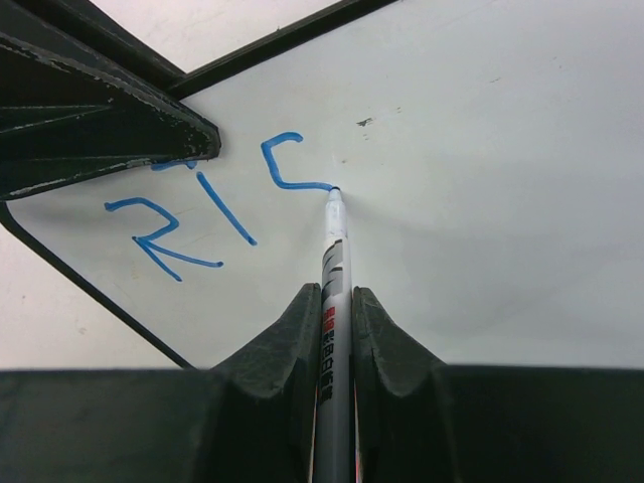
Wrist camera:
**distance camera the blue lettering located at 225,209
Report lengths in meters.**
Looks like 0.182 meters.

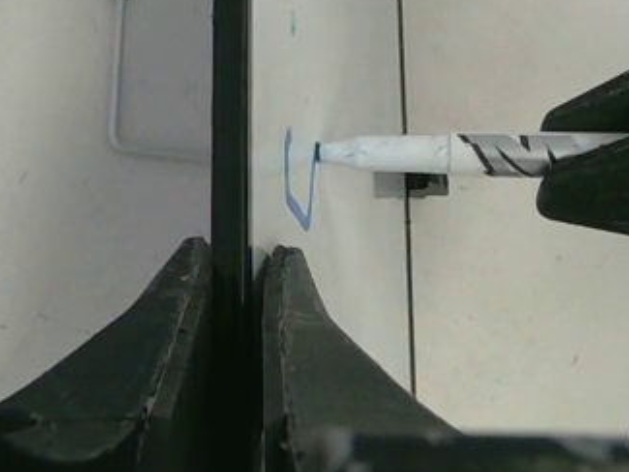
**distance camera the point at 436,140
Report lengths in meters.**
Looks like 0.184 meters.

